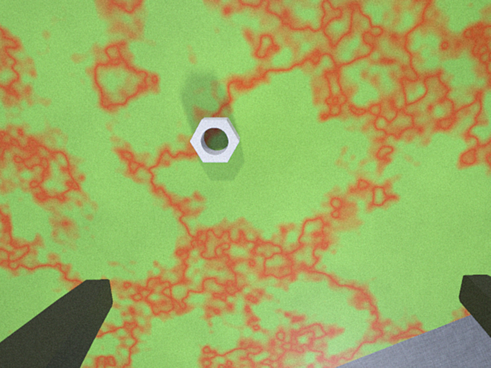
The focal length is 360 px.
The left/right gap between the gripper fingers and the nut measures 0.03 m left.
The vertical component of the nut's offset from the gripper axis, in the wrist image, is 0.02 m up.
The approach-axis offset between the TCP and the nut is 0.07 m.
